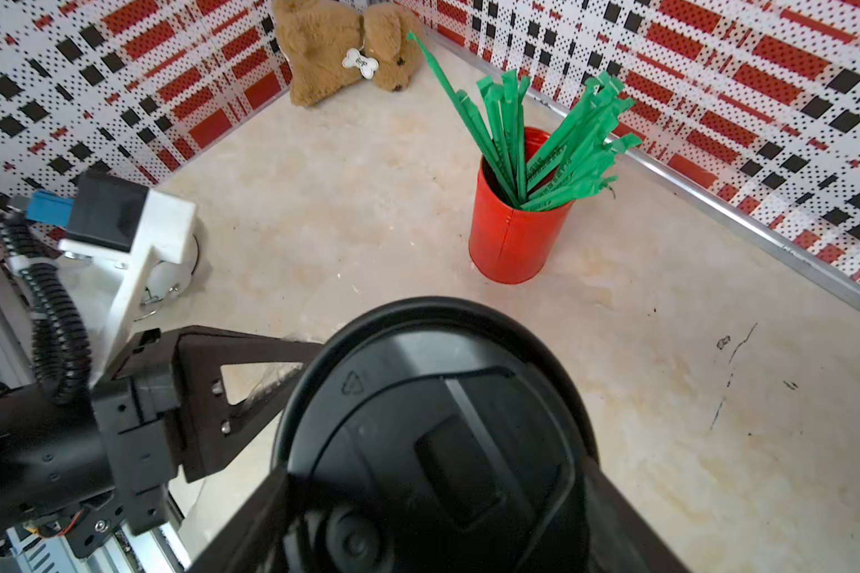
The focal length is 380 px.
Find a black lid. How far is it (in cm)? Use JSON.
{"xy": [434, 434], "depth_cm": 8.2}
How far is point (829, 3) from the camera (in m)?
0.359
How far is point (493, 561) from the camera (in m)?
0.075
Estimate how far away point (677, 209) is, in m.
0.529
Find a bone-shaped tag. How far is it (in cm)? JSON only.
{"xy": [367, 65], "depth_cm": 59.3}
